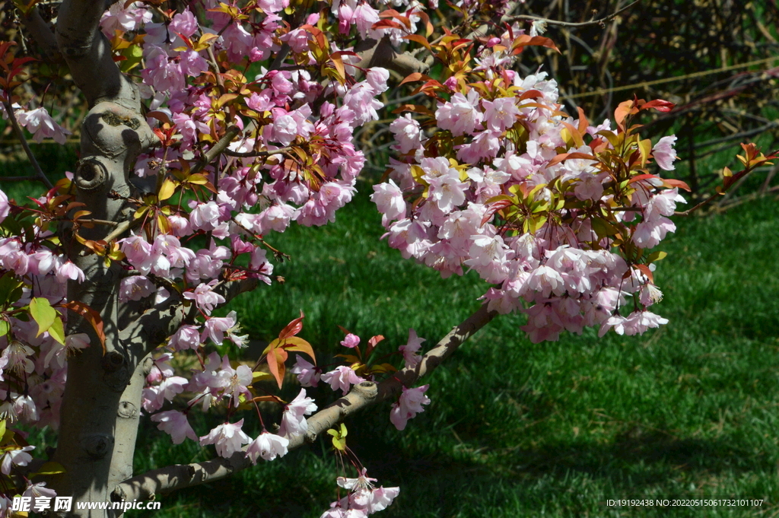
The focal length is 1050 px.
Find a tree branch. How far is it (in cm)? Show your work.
Position in the image: (317, 421)
Edge pixels: (111, 498), (494, 315)
Size in the image = sqrt((494 - 111)^2 + (498 - 315)^2) = 424 px
True size ≈ 43.4 cm
Depth = focal length * true size / size in the image = 1050 * 43.4 / 424 = 107.5 cm
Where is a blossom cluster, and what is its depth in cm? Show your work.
Position in the image: (530, 204)
Edge pixels: (392, 122), (659, 290)
Size in the image = sqrt((659 - 392)^2 + (290 - 122)^2) = 315 px
True size ≈ 29.5 cm
Depth = focal length * true size / size in the image = 1050 * 29.5 / 315 = 98.3 cm
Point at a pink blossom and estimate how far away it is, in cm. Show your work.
Position in the image: (42, 125)
Edge pixels: (17, 112), (66, 138)
Size in the image = sqrt((66 - 17)^2 + (138 - 112)^2) = 55 px
True size ≈ 5.6 cm
Depth = focal length * true size / size in the image = 1050 * 5.6 / 55 = 106.9 cm
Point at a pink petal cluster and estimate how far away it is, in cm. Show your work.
Position in the image: (408, 406)
Edge pixels: (392, 424), (427, 385)
Size in the image = sqrt((427 - 392)^2 + (424 - 385)^2) = 52 px
True size ≈ 5.6 cm
Depth = focal length * true size / size in the image = 1050 * 5.6 / 52 = 113.1 cm
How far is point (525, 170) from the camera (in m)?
0.996
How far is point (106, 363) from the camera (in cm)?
99.7
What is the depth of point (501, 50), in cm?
110.9
